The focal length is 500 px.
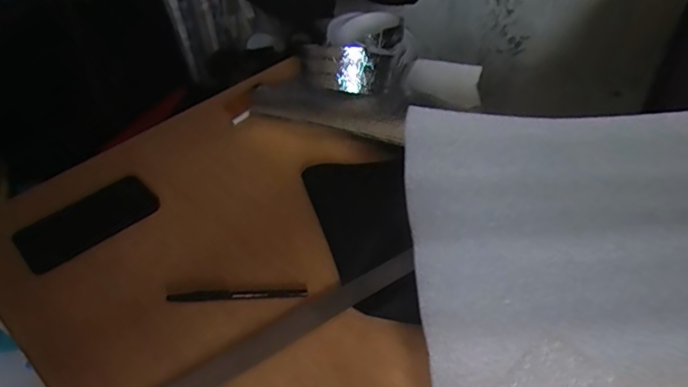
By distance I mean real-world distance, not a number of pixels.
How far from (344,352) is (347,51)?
1.338ft

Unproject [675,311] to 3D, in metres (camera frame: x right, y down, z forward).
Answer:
(0.291, 0.103, 0.439)

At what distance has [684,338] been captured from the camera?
0.43 m

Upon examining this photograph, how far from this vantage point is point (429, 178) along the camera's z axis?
0.49 meters

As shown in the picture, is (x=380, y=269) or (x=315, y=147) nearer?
(x=380, y=269)

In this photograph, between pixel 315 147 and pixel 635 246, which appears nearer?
pixel 635 246

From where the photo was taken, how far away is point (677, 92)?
731 mm

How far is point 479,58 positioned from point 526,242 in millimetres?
939

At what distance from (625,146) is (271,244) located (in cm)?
40.4

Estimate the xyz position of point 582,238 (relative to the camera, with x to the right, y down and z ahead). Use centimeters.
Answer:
(22.7, 4.3, 47.6)

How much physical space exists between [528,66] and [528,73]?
20 mm

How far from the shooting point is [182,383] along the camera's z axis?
45.7cm

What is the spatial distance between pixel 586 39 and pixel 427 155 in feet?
2.69

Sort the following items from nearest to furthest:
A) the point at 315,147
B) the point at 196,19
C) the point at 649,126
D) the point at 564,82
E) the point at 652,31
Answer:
the point at 649,126, the point at 315,147, the point at 652,31, the point at 564,82, the point at 196,19

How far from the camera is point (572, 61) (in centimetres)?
115.1

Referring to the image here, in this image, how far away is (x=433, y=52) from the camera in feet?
4.45

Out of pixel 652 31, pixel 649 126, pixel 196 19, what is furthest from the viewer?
pixel 196 19

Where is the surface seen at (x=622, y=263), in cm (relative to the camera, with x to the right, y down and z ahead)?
(25.8, 6.5, 46.3)

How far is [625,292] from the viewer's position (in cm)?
44.9

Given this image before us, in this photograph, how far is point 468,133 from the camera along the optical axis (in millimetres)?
504

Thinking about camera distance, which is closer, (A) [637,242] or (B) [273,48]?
(A) [637,242]

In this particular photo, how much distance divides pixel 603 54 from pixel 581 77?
0.07 m

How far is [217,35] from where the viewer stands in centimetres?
164.1
